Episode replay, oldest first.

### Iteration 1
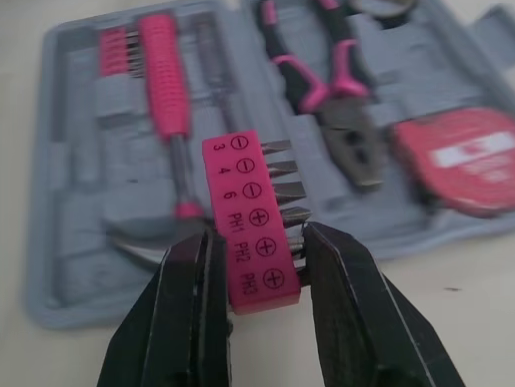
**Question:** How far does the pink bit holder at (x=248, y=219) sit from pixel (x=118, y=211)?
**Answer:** 103 mm

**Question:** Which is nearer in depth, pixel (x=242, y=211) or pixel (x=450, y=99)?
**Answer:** pixel (x=242, y=211)


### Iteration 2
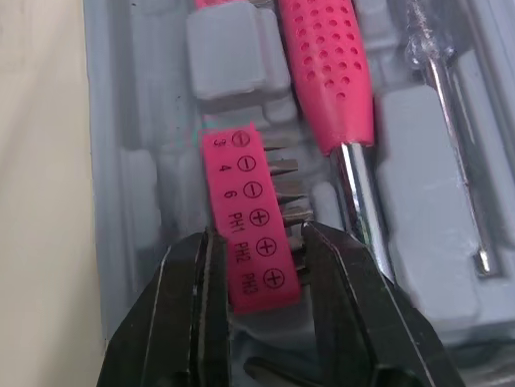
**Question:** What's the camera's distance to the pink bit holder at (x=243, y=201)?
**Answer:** 101 mm

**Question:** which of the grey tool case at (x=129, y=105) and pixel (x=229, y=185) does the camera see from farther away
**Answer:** the grey tool case at (x=129, y=105)

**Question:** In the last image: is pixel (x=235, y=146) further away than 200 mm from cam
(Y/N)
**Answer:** N


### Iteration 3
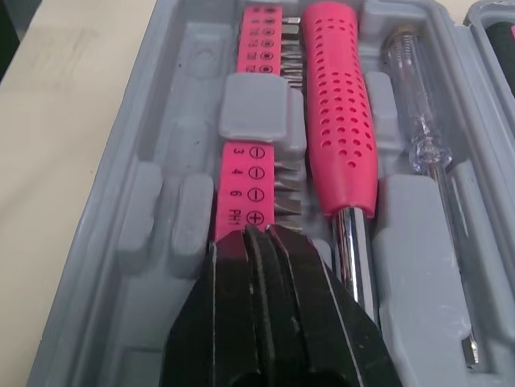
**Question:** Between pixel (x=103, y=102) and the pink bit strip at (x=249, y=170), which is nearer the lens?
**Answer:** the pink bit strip at (x=249, y=170)


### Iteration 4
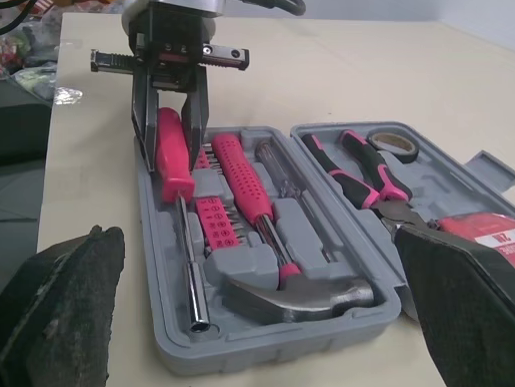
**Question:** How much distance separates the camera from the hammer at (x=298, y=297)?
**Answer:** 192 mm

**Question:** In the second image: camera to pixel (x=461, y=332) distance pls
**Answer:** 99 mm

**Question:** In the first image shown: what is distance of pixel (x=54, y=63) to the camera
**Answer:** 231 mm

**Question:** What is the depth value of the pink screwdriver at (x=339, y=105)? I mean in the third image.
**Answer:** 130 mm

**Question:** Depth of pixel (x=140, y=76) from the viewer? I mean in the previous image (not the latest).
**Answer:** 131 mm

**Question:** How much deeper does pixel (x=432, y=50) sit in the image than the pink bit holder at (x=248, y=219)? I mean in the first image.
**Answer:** 141 mm

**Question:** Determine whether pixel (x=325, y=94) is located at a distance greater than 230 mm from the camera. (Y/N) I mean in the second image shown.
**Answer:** N

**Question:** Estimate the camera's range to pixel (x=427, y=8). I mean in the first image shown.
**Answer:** 253 mm

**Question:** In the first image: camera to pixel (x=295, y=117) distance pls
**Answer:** 205 mm

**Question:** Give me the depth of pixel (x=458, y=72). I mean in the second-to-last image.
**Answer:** 145 mm

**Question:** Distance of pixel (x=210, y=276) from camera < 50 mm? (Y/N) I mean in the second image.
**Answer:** N

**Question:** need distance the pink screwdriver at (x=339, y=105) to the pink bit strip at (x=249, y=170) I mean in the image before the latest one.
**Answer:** 39 mm

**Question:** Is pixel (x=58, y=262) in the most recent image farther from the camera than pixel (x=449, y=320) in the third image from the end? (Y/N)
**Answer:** N

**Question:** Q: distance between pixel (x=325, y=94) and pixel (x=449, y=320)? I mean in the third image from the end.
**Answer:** 66 mm

